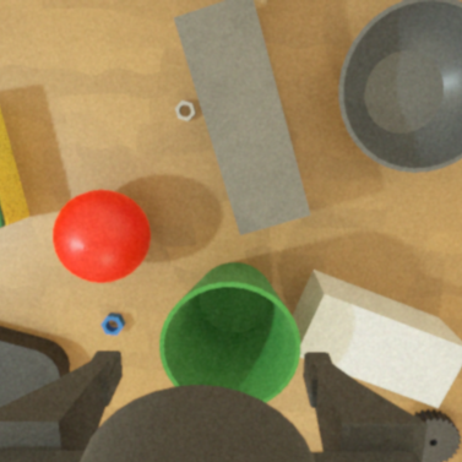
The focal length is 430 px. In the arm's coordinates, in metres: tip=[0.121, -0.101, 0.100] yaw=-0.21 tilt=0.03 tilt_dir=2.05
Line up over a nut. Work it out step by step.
Nut: pixel (193, 110)
Spot straight below the gripper: (225, 285)
Gap right in the image ≈ -0.028 m
Gap up in the image ≈ 0.108 m
Image right, in the arm's axes = (cos(yaw), sin(yaw)) = (cos(-0.21), sin(-0.21)) = (0.978, -0.208)
Image up, in the arm's axes = (-sin(yaw), cos(yaw)) = (0.208, 0.978)
Move = gap right * image right + gap up * image up = -0.028 * (0.978, -0.208) + 0.108 * (0.208, 0.978) = (-0.005, 0.111) m
Target = tip + move = (0.121, -0.101) + (-0.005, 0.111) = (0.116, 0.010) m
Length of the move = sqrt((-0.005)^2 + 0.111^2) = 0.111 m
Lined up to begin with (within 0.02 m)? 0.111 >= 0.02, so no
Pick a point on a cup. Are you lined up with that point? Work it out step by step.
Cup: pixel (232, 335)
Spot straight below the gripper: (225, 285)
Gap right in the image ≈ 0.001 m
Gap up in the image ≈ -0.069 m
Image right, in the arm's axes = (cos(yaw), sin(yaw)) = (cos(-0.21), sin(-0.21)) = (0.978, -0.208)
Image up, in the arm's axes = (-sin(yaw), cos(yaw)) = (0.208, 0.978)
Move = gap right * image right + gap up * image up = 0.001 * (0.978, -0.208) + (-0.069) * (0.208, 0.978) = (-0.013, -0.068) m
Target = tip + move = (0.121, -0.101) + (-0.013, -0.068) = (0.108, -0.169) m
Length of the move = sqrt((-0.013)^2 + (-0.068)^2) = 0.069 m
Lined up (within 0.02 m)? 0.069 >= 0.02, so no
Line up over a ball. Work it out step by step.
Ball: pixel (101, 235)
Spot straight below the gripper: (225, 285)
Gap right in the image ≈ -0.081 m
Gap up in the image ≈ 0.027 m
Image right, in the arm's axes = (cos(yaw), sin(yaw)) = (cos(-0.21), sin(-0.21)) = (0.978, -0.208)
Image up, in the arm's axes = (-sin(yaw), cos(yaw)) = (0.208, 0.978)
Move = gap right * image right + gap up * image up = -0.081 * (0.978, -0.208) + 0.027 * (0.208, 0.978) = (-0.074, 0.043) m
Target = tip + move = (0.121, -0.101) + (-0.074, 0.043) = (0.047, -0.058) m
Length of the move = sqrt((-0.074)^2 + 0.043^2) = 0.086 m
Lined up to begin with (within 0.02 m)? 0.086 >= 0.02, so no
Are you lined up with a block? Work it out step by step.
Block: pixel (243, 113)
Spot straight below the gripper: (225, 285)
Gap right in the image ≈ 0.009 m
Gap up in the image ≈ 0.104 m
Image right, in the arm's axes = (cos(yaw), sin(yaw)) = (cos(-0.21), sin(-0.21)) = (0.978, -0.208)
Image up, in the arm's axes = (-sin(yaw), cos(yaw)) = (0.208, 0.978)
Move = gap right * image right + gap up * image up = 0.009 * (0.978, -0.208) + 0.104 * (0.208, 0.978) = (0.030, 0.100) m
Target = tip + move = (0.121, -0.101) + (0.030, 0.100) = (0.151, -0.001) m
Length of the move = sqrt(0.030^2 + 0.100^2) = 0.104 m
Lined up (within 0.02 m)? 0.104 >= 0.02, so no
